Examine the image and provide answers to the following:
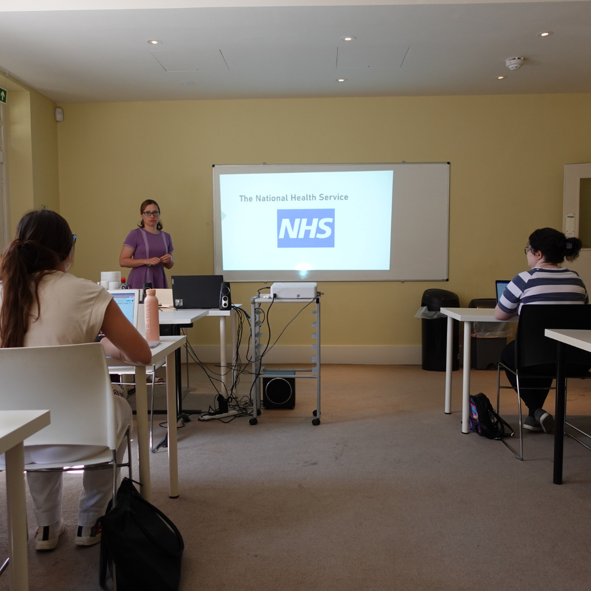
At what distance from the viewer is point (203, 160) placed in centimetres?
537

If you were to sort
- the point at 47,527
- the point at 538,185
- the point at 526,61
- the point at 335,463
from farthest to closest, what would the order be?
1. the point at 538,185
2. the point at 526,61
3. the point at 335,463
4. the point at 47,527

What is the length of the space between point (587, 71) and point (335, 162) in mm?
2458

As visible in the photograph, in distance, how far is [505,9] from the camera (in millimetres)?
3340

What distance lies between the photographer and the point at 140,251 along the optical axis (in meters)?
4.53

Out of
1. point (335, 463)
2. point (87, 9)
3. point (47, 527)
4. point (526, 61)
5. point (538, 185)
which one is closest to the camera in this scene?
point (47, 527)

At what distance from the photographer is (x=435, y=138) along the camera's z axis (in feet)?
17.3

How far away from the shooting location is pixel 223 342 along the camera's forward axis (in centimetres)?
370

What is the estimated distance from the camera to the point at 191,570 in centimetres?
173

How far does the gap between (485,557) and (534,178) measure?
448 centimetres

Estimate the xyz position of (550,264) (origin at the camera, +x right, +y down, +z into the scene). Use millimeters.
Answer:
(1491, -184, 2896)

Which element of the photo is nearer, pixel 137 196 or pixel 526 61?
pixel 526 61

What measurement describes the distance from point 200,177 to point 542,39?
3407 mm

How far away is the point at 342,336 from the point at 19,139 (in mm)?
3813

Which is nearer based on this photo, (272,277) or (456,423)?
(456,423)

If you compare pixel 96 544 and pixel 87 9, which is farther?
pixel 87 9

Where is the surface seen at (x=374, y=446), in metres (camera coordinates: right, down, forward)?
(0.47, 0.89, 2.93)

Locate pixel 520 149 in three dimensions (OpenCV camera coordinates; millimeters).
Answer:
(2370, -1535, 5219)

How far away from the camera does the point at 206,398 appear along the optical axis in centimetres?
406

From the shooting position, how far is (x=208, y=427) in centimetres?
335

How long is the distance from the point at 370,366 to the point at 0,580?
4.09m

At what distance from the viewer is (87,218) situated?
17.9 feet

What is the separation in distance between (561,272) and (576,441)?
3.38ft
